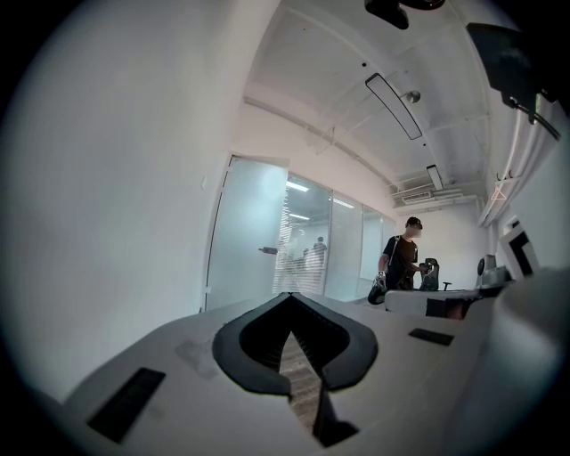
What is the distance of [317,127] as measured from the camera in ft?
7.27

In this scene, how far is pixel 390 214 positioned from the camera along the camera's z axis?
377.1 cm

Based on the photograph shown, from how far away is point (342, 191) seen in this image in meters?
2.77

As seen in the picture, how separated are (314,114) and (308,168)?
1.03 metres

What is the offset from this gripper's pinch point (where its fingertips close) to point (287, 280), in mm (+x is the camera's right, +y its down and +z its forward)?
(-8, 831, 1957)

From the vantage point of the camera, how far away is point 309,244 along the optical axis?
2.30 metres

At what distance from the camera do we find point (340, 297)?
2.51m

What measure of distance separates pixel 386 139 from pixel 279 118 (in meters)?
2.27

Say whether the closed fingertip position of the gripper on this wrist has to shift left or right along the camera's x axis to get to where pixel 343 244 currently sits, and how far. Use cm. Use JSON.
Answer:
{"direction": "right", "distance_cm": 115.0}

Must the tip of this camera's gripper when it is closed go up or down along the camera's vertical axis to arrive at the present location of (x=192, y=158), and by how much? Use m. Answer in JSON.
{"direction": "up", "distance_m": 0.378}

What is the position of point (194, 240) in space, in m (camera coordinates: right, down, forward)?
(-0.730, 0.110, 0.934)

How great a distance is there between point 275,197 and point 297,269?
1222mm

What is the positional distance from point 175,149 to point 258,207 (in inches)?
54.45

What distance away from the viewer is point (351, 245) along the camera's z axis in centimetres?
274.9

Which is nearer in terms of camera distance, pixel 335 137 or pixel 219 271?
pixel 219 271

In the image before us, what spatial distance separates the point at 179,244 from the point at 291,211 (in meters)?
1.75

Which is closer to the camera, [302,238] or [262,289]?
[262,289]

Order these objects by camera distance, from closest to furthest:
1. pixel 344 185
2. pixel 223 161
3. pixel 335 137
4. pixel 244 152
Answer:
pixel 223 161
pixel 244 152
pixel 335 137
pixel 344 185

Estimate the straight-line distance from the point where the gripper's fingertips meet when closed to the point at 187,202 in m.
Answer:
0.77

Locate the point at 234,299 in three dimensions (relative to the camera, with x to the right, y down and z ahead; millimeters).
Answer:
(-689, 968, 1568)

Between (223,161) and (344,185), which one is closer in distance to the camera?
(223,161)

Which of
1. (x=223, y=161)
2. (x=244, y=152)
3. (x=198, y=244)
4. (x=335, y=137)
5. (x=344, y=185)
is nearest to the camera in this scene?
(x=198, y=244)

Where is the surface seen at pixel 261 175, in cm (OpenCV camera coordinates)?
(-35.9, -69.9, 178.3)

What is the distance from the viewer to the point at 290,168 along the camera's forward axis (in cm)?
223.7

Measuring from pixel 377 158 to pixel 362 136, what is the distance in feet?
2.92

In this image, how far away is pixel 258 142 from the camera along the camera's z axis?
2.00 meters

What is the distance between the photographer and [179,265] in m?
0.63
